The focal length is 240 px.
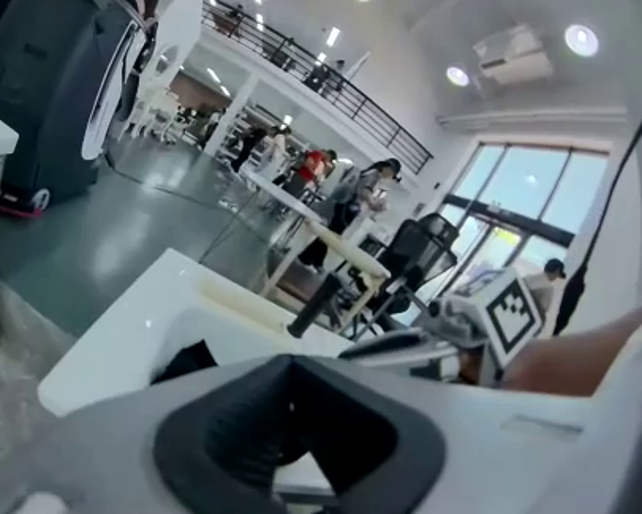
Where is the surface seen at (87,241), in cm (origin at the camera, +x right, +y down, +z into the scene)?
(-112.4, -5.9, 83.3)

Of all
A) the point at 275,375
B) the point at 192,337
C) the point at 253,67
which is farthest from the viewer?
the point at 253,67

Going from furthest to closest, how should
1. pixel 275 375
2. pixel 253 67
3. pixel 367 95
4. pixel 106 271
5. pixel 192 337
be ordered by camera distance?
pixel 367 95 → pixel 253 67 → pixel 106 271 → pixel 192 337 → pixel 275 375

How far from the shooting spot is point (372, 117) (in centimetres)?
591.3

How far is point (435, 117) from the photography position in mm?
6113

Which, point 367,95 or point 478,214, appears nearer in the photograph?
point 478,214

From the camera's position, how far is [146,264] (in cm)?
105.8

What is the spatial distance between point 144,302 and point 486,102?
7.477 m

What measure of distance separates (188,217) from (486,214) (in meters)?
5.482

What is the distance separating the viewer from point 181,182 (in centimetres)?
235.1

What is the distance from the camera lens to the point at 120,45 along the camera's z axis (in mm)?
618

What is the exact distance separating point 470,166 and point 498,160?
2.549 ft

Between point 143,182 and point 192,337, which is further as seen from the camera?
point 143,182

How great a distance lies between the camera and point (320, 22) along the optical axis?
455.0 cm

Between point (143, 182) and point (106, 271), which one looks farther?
point (143, 182)

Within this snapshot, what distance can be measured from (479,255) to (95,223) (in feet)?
18.924

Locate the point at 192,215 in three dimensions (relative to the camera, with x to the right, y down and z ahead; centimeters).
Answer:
(-114.2, -36.2, 190.5)

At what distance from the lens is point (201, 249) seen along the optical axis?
1581 millimetres

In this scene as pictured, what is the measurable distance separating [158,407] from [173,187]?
8.565ft

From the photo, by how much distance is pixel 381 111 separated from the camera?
5834mm

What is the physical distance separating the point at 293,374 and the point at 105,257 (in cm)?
127.3

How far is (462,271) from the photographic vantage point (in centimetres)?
476.2

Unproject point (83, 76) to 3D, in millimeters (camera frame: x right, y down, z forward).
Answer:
(-976, -761, 537)
